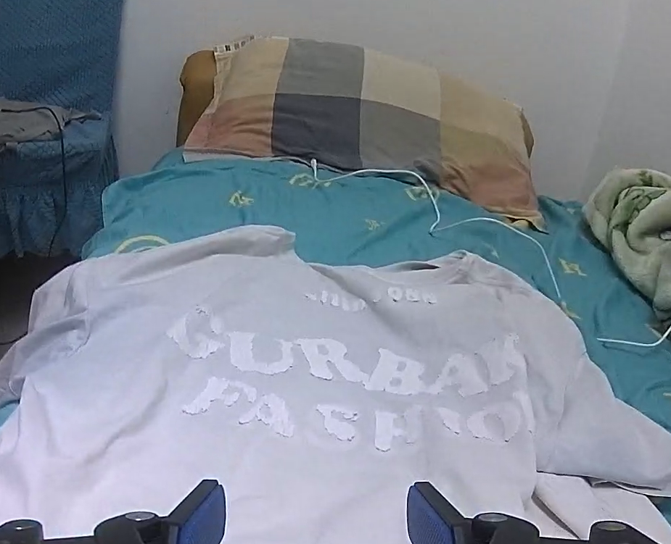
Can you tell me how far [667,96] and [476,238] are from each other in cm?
80.5

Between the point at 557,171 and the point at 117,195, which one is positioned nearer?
the point at 117,195

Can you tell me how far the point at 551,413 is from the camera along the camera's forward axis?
37.2cm

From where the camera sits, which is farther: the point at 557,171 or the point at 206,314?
the point at 557,171

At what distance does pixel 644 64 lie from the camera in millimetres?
1209

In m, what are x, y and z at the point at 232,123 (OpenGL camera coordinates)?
(-0.192, 0.288, -0.997)

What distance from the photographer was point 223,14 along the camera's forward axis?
1.172 metres

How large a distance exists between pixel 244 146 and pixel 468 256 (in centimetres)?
53.5

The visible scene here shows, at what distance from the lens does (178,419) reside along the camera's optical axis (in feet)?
1.061

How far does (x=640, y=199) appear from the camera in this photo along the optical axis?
0.867 metres

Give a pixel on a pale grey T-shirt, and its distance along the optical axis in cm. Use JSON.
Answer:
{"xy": [283, 381], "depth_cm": 38.1}

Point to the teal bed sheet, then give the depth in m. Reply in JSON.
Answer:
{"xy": [363, 207], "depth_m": 0.809}

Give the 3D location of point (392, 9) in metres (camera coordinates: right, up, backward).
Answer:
(0.138, 0.645, -1.206)

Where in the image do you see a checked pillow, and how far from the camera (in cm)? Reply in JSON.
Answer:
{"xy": [356, 113], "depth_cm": 104.0}

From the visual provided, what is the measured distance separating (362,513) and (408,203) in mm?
647

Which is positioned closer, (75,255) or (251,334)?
(251,334)

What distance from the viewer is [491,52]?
127.1 centimetres

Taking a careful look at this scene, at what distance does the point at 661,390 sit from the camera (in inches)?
21.05

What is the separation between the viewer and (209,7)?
1164 millimetres

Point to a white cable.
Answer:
(548, 262)

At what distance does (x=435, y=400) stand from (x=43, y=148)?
0.815m
